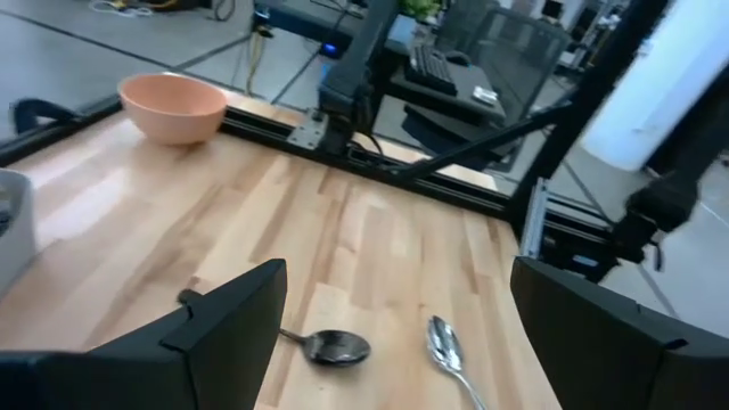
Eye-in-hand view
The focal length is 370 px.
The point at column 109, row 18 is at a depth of 11.3 feet.
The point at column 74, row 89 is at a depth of 7.6 feet.
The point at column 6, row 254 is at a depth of 1.0 feet.
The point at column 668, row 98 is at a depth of 11.7 feet.
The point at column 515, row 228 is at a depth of 2.3 feet.
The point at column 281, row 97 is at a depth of 10.0 feet.
